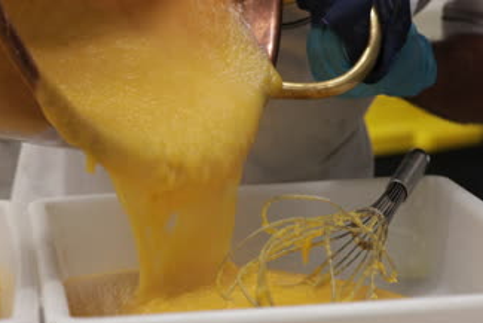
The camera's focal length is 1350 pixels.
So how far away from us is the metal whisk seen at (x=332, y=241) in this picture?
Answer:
~164 cm
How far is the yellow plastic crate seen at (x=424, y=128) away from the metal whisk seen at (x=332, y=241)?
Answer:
~98 cm
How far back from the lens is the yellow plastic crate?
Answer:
~256 cm
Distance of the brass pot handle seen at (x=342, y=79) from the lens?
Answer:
~149 cm
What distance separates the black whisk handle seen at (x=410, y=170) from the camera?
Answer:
~162 cm
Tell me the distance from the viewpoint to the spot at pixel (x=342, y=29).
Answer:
~155 cm
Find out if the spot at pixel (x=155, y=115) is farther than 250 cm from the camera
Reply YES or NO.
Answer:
NO
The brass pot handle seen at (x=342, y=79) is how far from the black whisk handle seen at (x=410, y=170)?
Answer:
~19 cm
